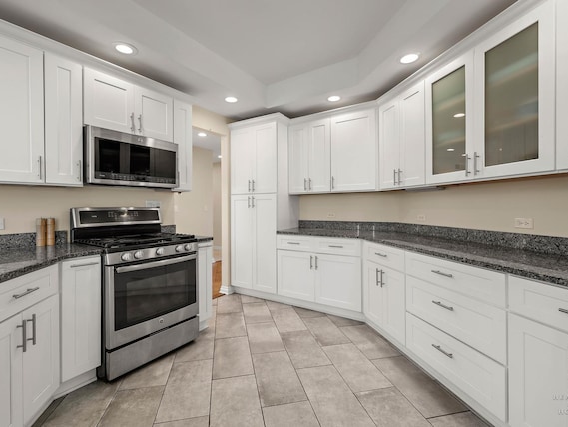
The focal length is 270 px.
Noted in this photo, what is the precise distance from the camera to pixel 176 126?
2.88m

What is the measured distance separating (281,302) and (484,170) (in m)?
2.71

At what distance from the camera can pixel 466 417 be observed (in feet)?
5.41

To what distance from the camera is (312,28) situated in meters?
2.47

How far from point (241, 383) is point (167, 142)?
90.6 inches

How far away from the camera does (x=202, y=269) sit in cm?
274

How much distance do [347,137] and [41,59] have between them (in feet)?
9.81

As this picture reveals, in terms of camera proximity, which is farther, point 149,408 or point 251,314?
point 251,314

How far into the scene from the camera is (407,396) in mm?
1834

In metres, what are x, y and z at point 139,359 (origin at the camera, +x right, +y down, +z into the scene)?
(-1.15, 1.16, 2.10)

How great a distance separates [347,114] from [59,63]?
2.89 metres

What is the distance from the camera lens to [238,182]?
153 inches

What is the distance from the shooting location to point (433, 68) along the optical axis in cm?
235

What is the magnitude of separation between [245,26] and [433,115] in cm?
188

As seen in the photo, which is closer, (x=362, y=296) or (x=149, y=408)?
(x=149, y=408)

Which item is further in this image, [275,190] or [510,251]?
[275,190]

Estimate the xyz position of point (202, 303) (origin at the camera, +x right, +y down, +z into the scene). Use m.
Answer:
(-0.85, 0.93, 2.73)

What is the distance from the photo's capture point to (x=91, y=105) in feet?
7.18

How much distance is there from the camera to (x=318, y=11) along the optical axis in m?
2.26

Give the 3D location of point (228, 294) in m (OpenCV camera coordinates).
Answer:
(-0.83, 1.20, 3.94)

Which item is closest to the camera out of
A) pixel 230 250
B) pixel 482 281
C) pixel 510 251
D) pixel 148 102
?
pixel 482 281

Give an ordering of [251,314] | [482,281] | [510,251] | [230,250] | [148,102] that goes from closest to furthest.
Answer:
[482,281] → [510,251] → [148,102] → [251,314] → [230,250]

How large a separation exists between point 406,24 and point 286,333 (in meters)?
2.97
